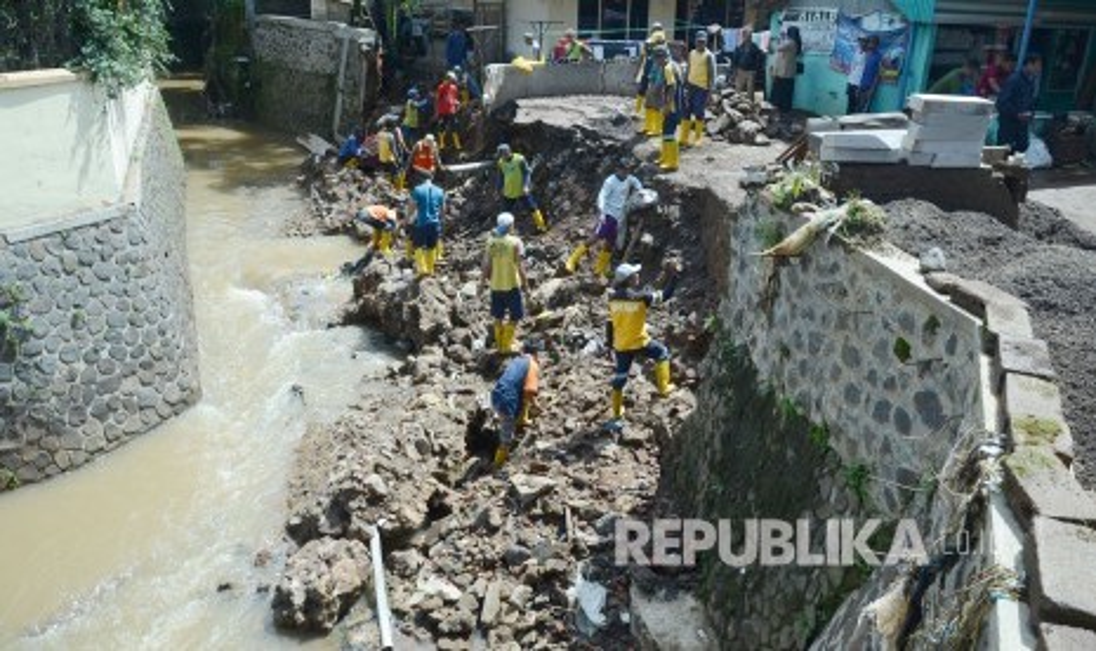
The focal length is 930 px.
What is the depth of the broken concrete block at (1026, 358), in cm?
458.2
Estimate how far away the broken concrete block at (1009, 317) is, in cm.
482.0
